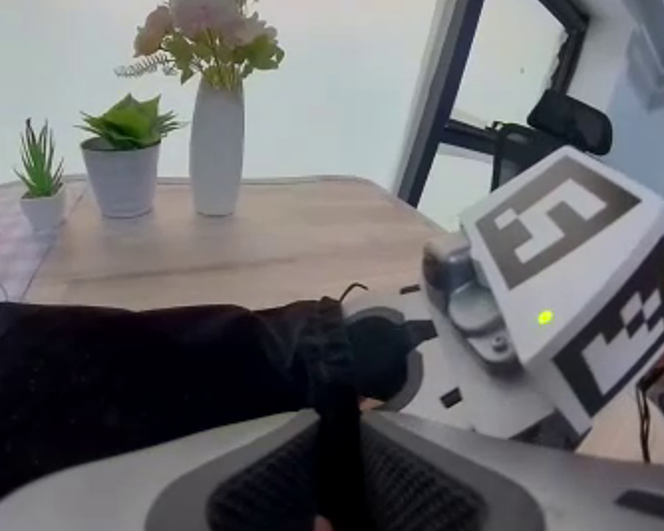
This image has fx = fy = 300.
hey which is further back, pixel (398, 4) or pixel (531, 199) Pixel (398, 4).
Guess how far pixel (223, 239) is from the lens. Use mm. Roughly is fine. 380 mm.
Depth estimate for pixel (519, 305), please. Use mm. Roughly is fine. 82 mm.
